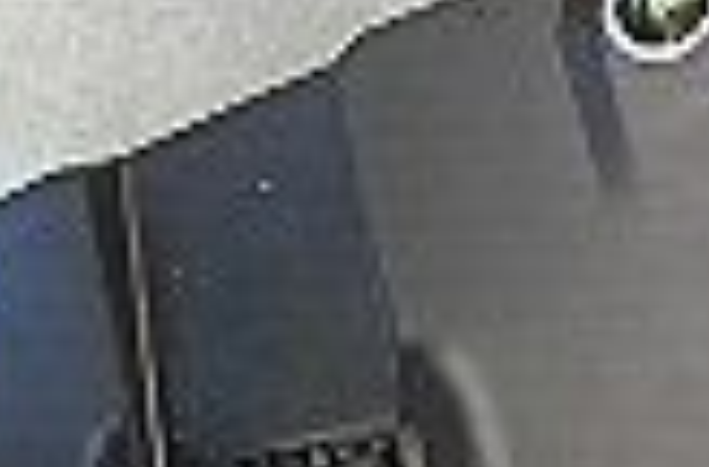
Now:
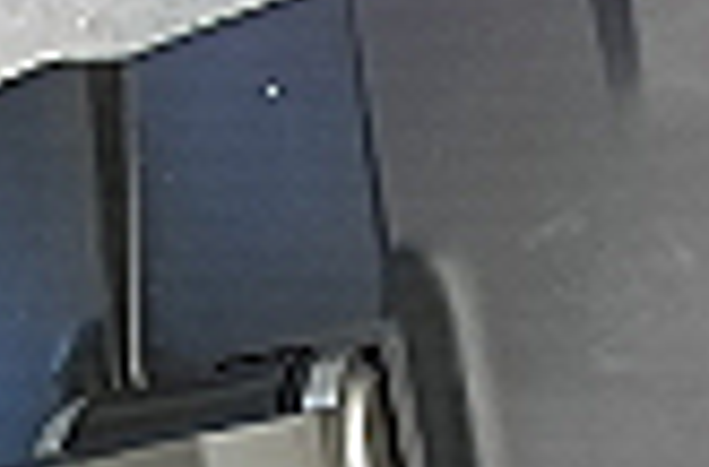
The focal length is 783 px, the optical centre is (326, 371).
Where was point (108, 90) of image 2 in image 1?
[107, 193]
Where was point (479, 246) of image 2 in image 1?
[488, 344]
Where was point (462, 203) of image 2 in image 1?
[467, 301]
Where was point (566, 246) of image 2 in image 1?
[572, 340]
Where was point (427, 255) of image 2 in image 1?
[438, 355]
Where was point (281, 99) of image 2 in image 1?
[274, 194]
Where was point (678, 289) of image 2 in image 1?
[686, 379]
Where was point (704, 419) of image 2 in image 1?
out of view
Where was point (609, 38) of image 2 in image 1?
[597, 133]
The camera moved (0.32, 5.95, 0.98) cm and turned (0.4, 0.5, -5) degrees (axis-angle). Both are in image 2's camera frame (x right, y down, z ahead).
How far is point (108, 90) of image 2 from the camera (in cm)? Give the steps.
Same point in image 1: (107, 193)
Lens distortion: small
Corrected for the turn = (107, 193) rotated by (-0.4, -0.5, 5) degrees = (116, 180)
Shift in y = 180 - 90 = 90 px
Pixels from centre = 180 - 371 = -191 px
Depth = (focal length · move down - pixels from centre · move ahead) / shift = (783 · 5.95 - (-191) · 0.98) / 90 = (4658.85 - (-187.18)) / 90 = 4846.03 / 90 = 53.8 cm
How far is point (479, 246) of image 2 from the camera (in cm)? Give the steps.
Same point in image 1: (488, 344)
Lens distortion: small
Corrected for the turn = (488, 344) rotated by (-0.4, -0.5, 5) degrees = (482, 363)
Shift in y = 363 - 246 = 117 px
Pixels from centre = 363 - 371 = -8 px
Depth = (focal length · move down - pixels from centre · move ahead) / shift = (783 · 5.95 - (-8) · 0.98) / 117 = (4658.85 - (-7.84)) / 117 = 4666.69 / 117 = 39.9 cm
